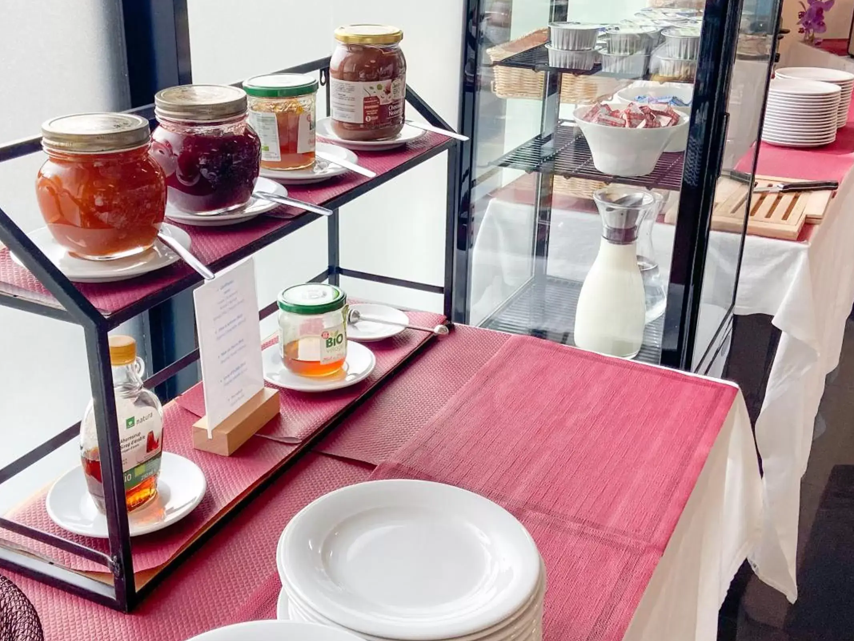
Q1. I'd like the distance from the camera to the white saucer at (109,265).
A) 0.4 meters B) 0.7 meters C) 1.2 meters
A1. C

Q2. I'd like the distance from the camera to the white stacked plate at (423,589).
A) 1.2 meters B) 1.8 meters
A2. A

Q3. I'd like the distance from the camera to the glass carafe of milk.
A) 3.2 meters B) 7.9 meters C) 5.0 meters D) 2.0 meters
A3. D

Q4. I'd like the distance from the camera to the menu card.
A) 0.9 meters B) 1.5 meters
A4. B

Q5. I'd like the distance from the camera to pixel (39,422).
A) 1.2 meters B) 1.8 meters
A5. B

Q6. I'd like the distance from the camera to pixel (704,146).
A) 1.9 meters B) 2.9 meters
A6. A

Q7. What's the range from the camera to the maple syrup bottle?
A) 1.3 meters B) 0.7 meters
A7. A

